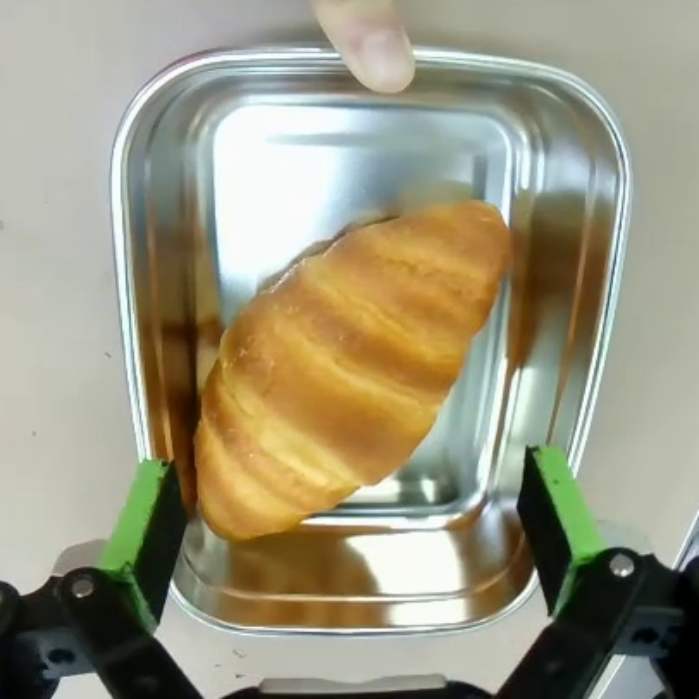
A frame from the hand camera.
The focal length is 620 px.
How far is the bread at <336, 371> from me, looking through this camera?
16.8 centimeters

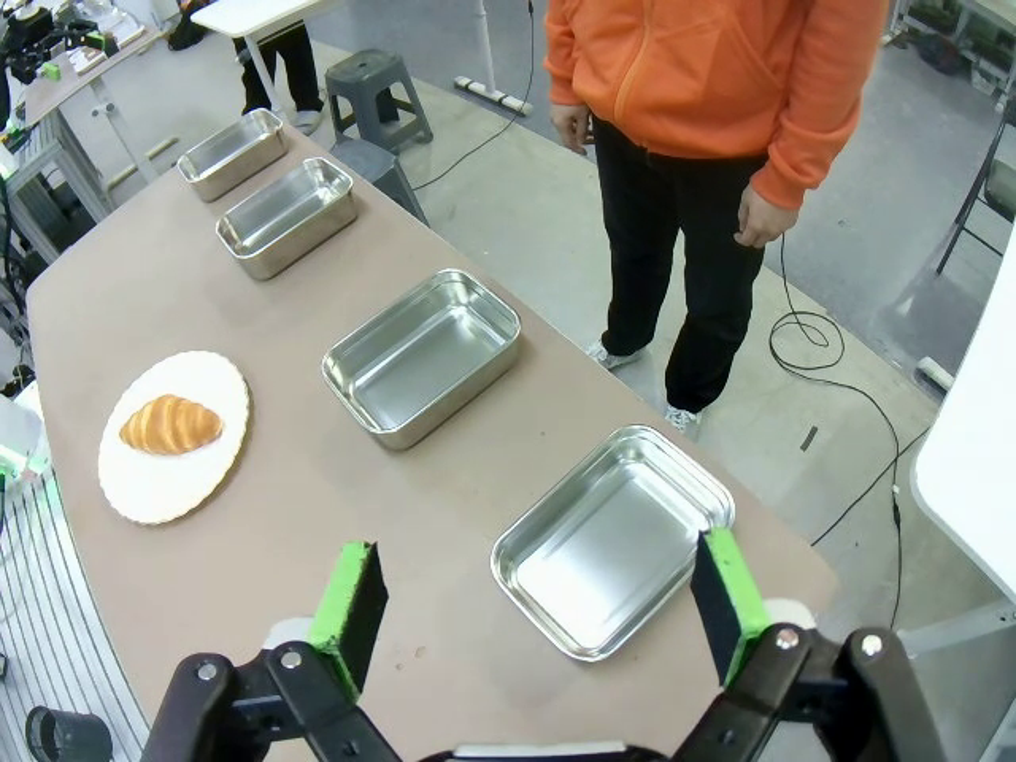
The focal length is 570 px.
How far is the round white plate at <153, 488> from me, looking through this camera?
54.8 centimeters

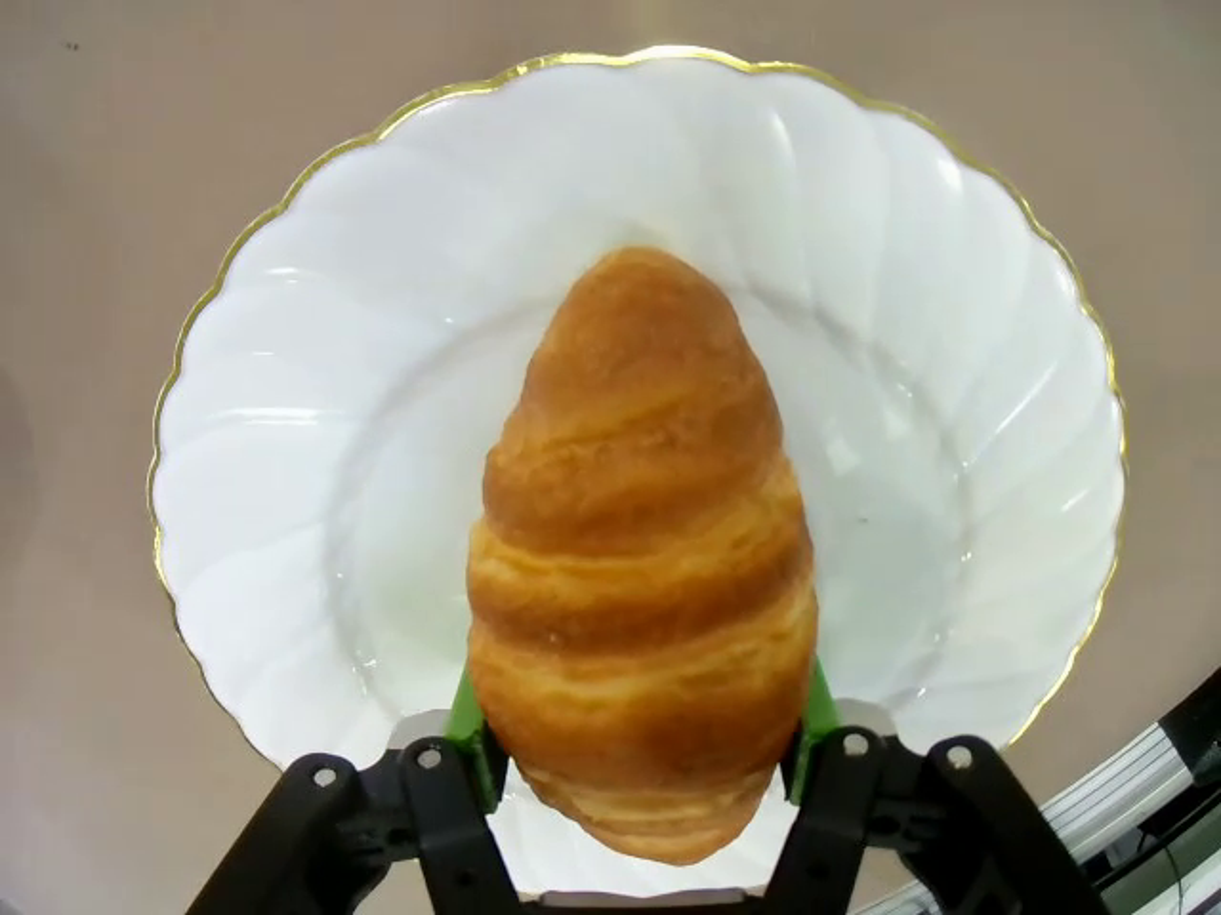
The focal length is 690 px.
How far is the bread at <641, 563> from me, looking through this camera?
10.0 centimeters

